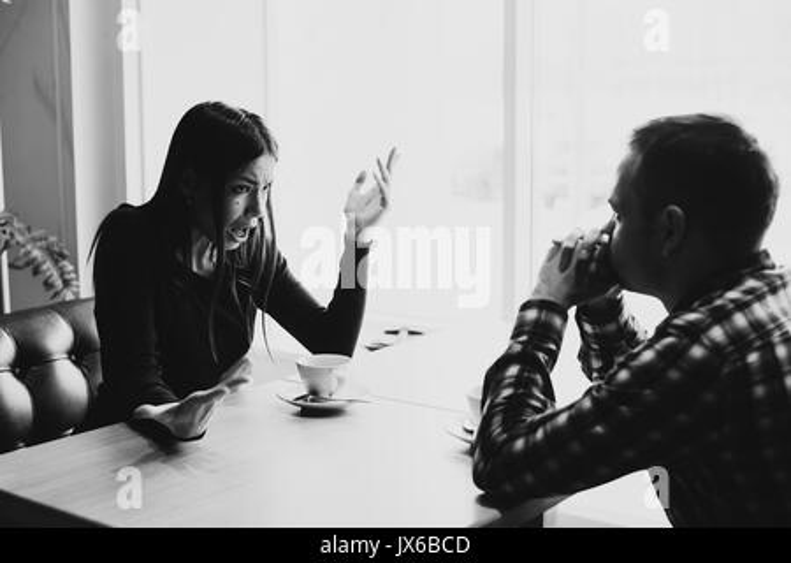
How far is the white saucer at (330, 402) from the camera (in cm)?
151.9
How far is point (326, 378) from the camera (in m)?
1.522
